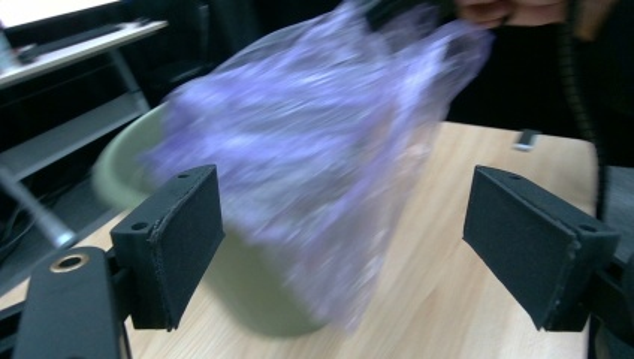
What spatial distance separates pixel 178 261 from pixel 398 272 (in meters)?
0.315

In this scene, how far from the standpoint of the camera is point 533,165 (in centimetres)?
45.1

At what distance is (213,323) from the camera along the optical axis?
341 mm

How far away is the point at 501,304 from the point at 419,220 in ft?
0.429

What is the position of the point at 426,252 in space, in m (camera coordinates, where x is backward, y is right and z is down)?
(-0.370, 0.125, 0.082)

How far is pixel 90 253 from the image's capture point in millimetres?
65

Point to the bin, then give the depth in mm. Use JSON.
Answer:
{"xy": [127, 172], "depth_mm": 264}

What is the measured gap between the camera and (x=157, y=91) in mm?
2050

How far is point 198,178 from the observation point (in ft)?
0.296

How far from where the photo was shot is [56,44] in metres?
1.490

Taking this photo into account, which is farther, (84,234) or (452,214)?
(84,234)

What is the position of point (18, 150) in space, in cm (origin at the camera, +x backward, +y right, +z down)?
(-158.4, -146.8, -14.5)

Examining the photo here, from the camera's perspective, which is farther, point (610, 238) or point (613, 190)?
point (613, 190)

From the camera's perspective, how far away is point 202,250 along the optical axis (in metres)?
0.089

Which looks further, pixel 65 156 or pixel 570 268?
pixel 65 156

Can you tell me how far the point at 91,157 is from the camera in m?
2.016

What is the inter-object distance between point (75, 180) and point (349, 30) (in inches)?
87.77

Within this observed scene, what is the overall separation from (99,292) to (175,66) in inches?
90.72

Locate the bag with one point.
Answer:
[322, 157]
